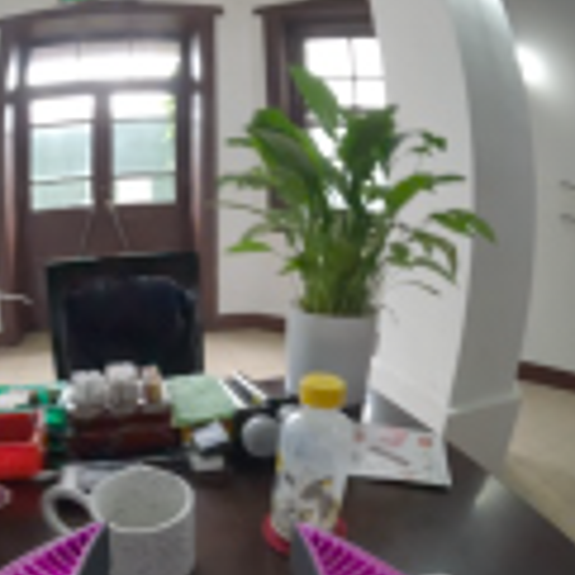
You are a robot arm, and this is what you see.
Q: In this picture, how far from the camera is point <159, 187>?
A: 3488 mm
Q: What's the z-distance of point <496, 548> from the camera?
A: 344 mm
Q: What's the distance between point <102, 349> and point <154, 534>?
A: 782 mm
Q: Based on this photo, what's the distance between point <159, 187> and point <178, 534>?
A: 3540 mm
Q: Compared with point <154, 534>, is point <159, 258> farther from the camera?
A: Yes
Q: Please report the distance between the lens and point <472, 520>.
A: 396 mm
Q: Which is the closer of the two, point <102, 349> or point <178, 534>?
A: Point <178, 534>
